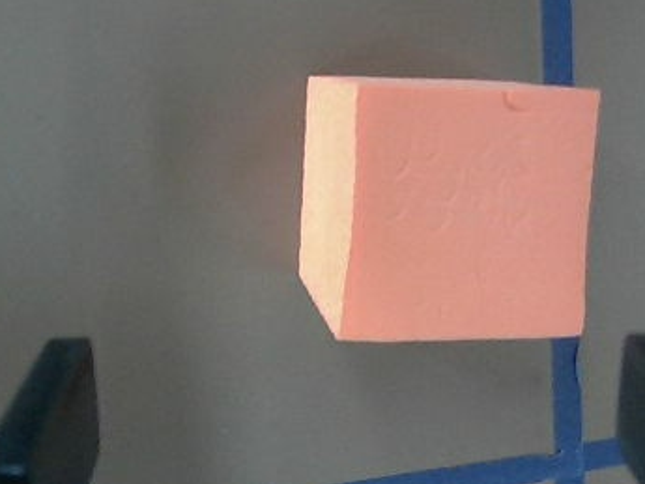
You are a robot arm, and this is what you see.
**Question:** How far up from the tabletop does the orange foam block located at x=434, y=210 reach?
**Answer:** 0.060 m.

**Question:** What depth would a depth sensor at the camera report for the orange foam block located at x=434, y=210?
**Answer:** 0.205 m.

